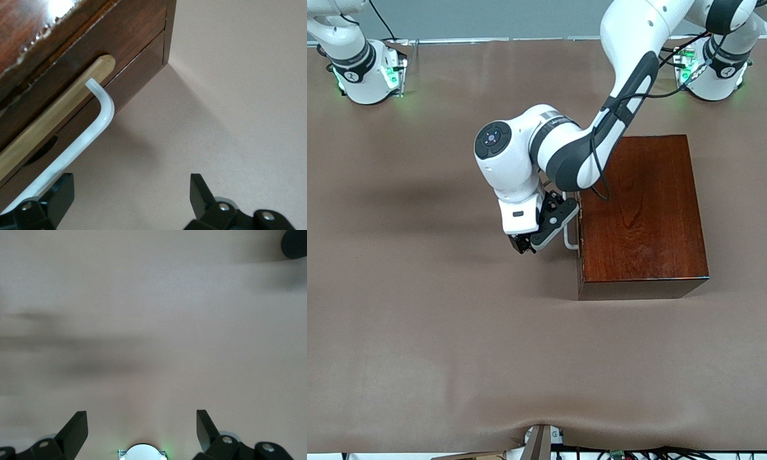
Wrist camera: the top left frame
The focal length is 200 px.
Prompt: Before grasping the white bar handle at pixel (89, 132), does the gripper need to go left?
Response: Yes.

